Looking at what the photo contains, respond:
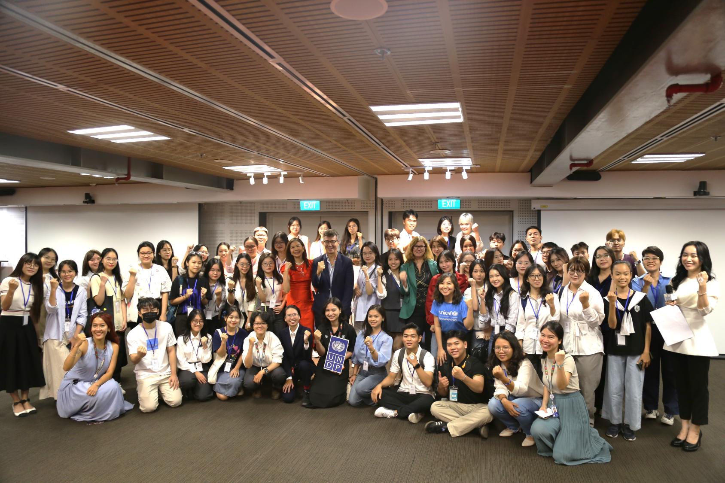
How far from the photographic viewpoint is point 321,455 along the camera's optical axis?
4160mm

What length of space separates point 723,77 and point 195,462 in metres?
4.84

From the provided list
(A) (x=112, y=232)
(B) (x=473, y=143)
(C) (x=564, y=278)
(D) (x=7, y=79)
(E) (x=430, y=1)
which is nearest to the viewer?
(E) (x=430, y=1)

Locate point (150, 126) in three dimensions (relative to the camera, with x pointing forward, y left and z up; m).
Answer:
(5.64, 2.38, 1.29)

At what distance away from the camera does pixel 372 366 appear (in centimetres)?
543

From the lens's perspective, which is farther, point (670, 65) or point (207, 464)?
point (207, 464)

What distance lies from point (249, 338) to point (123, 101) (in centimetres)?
271

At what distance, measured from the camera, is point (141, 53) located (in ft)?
11.2

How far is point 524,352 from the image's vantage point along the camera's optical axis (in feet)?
15.3

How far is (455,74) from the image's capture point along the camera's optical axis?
372cm

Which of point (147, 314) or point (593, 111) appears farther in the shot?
point (147, 314)

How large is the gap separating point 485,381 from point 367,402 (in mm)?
1318

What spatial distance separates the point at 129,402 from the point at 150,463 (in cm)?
170

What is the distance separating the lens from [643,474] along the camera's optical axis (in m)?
3.82

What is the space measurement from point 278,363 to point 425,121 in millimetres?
3100

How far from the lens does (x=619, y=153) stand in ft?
22.1

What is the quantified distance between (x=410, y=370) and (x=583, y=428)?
1647mm

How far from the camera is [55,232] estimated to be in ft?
40.8

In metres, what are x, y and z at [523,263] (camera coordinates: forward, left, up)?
(5.18, -1.66, -0.23)

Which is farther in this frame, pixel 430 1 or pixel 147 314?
pixel 147 314

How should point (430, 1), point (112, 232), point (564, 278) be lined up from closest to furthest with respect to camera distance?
point (430, 1), point (564, 278), point (112, 232)

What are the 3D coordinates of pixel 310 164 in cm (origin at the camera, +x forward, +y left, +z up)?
(829, 85, 127)

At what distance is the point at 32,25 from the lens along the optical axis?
295cm
